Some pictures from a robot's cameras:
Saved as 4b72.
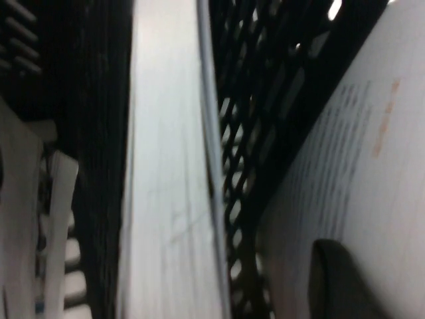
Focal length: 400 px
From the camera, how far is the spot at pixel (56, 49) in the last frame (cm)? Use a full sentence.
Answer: Along the camera's viewing axis, the spot at pixel (56, 49) in the last frame is 24.7 cm out.
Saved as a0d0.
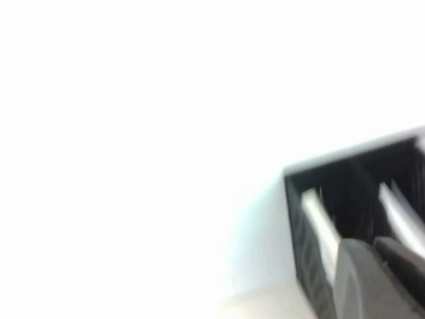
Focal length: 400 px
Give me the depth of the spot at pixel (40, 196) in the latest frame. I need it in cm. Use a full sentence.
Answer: The depth of the spot at pixel (40, 196) in the latest frame is 45.3 cm.
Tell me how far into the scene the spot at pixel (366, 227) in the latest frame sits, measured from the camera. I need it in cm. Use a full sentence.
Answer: The range from the camera to the spot at pixel (366, 227) in the latest frame is 56.4 cm.
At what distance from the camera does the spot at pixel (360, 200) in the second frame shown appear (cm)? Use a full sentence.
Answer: Seen from the camera, the spot at pixel (360, 200) in the second frame shown lies at a depth of 55.5 cm.
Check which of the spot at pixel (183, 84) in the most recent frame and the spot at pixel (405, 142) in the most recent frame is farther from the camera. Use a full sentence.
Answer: Comparing how far the spot at pixel (183, 84) in the most recent frame and the spot at pixel (405, 142) in the most recent frame are from the camera, the farther is the spot at pixel (405, 142) in the most recent frame.
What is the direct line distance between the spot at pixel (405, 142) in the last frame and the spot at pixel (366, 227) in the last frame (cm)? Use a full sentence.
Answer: The vector from the spot at pixel (405, 142) in the last frame to the spot at pixel (366, 227) in the last frame has a length of 12.8 cm.
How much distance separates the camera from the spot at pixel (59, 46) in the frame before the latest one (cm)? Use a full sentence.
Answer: The depth of the spot at pixel (59, 46) in the frame before the latest one is 24.1 cm.
